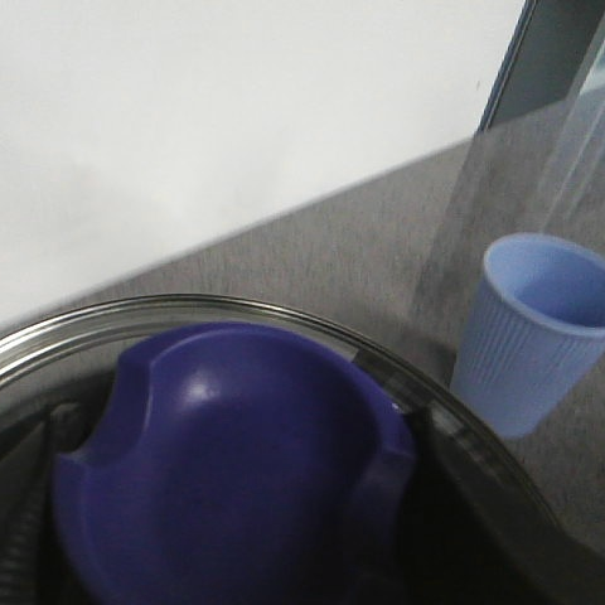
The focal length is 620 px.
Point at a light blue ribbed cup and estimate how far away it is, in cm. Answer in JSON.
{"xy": [551, 305], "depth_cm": 38.3}
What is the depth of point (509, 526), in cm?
7.7
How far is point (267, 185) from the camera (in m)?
0.524
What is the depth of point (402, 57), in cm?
54.1
